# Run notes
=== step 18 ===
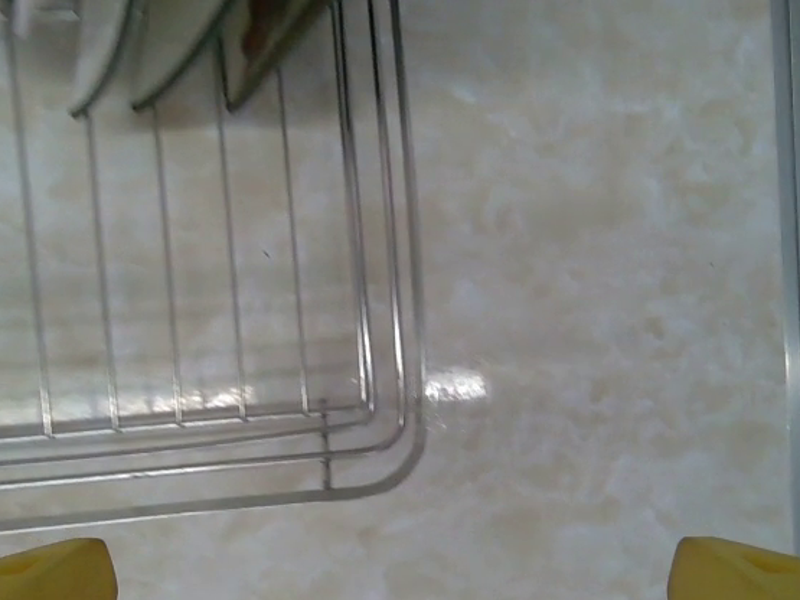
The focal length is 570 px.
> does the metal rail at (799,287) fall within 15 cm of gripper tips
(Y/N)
N.
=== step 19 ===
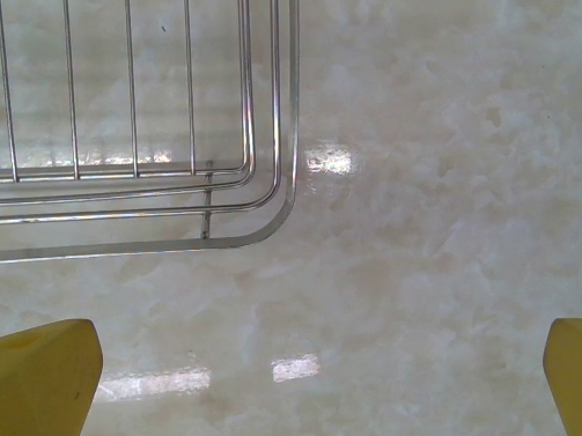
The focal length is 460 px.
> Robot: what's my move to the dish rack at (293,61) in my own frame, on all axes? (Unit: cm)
Left: 1.6 cm; up: 1.1 cm; forward: 20.9 cm.
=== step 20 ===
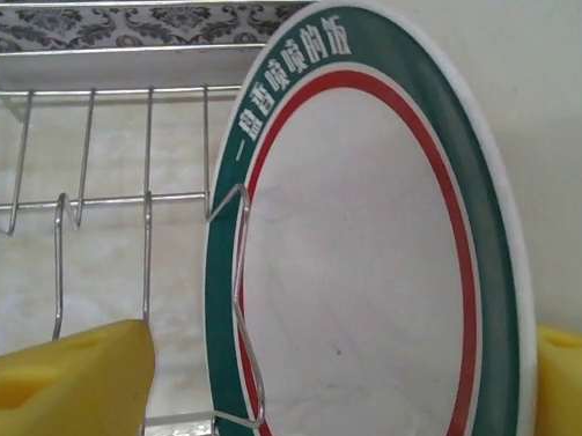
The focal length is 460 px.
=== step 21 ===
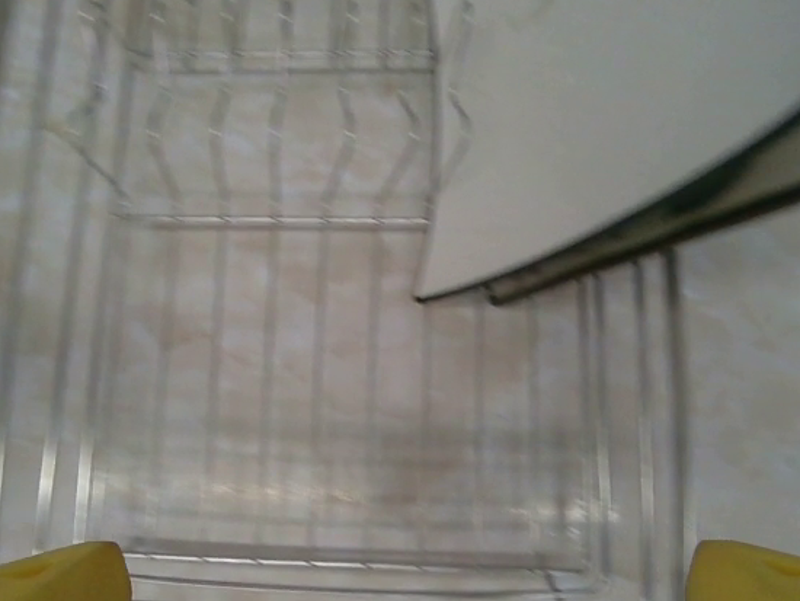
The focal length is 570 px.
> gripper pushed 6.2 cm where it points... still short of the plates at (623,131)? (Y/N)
Y.
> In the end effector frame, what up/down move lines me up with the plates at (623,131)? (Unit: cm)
Up: 5.6 cm.
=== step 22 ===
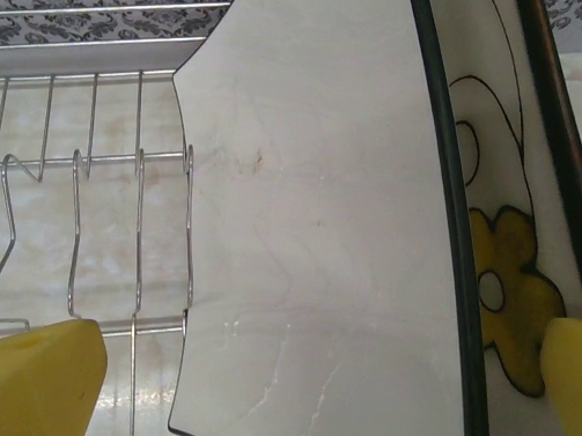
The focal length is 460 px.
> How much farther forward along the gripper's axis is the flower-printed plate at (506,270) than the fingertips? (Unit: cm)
2.7 cm.
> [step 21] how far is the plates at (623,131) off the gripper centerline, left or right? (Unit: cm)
Right: 7.5 cm.
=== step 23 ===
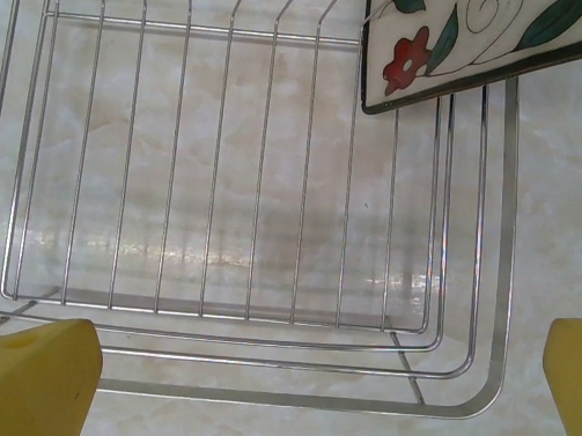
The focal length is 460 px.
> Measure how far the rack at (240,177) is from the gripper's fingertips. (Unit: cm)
24.6 cm.
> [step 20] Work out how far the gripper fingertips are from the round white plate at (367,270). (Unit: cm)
6.0 cm.
